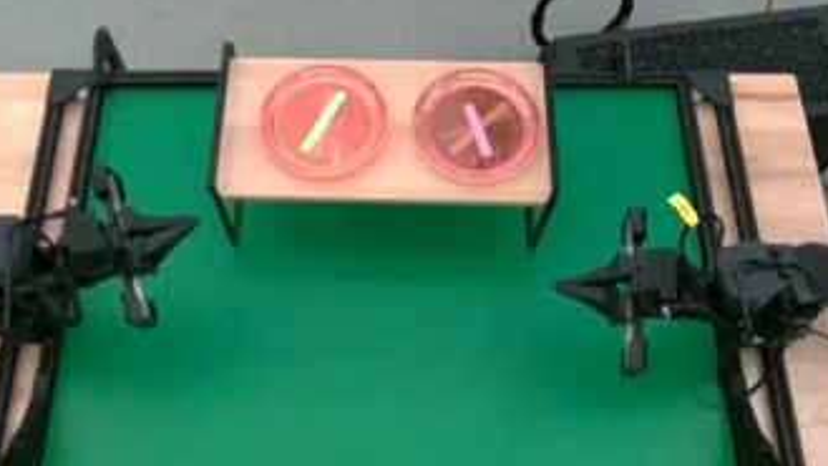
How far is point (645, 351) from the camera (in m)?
0.817
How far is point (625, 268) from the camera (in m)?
0.862
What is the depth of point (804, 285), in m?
0.824
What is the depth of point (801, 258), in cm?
83.4
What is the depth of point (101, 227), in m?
0.851
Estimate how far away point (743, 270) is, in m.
0.765
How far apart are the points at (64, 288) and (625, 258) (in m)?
0.603
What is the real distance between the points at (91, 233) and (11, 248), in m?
0.075
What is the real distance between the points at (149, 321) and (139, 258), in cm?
6.7
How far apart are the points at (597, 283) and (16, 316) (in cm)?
65.3
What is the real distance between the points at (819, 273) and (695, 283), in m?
0.123
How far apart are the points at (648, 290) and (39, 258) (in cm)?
61.7
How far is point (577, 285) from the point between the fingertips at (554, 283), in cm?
2.6
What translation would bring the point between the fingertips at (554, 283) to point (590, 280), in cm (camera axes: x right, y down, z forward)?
3.5, -0.4, -1.5
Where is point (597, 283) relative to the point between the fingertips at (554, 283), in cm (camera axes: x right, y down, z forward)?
4.6, -0.1, -0.6
